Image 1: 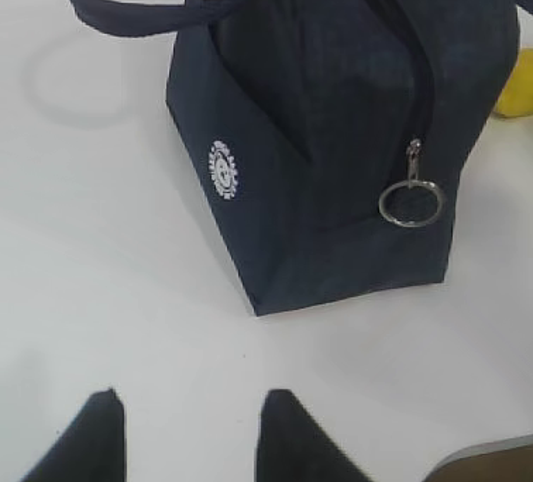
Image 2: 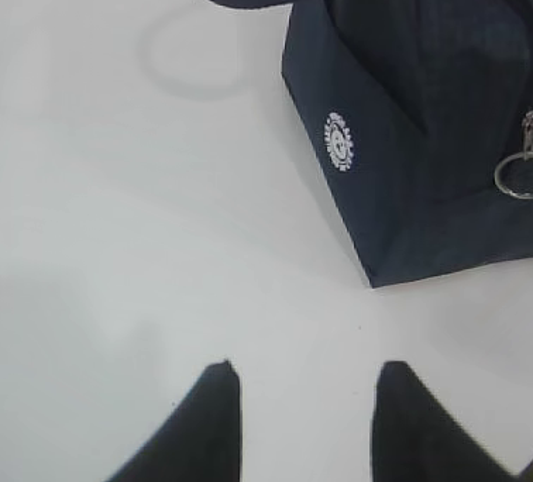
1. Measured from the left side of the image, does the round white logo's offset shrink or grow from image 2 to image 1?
shrink
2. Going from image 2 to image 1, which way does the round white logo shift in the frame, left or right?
left
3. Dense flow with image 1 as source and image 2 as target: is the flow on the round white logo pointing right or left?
right
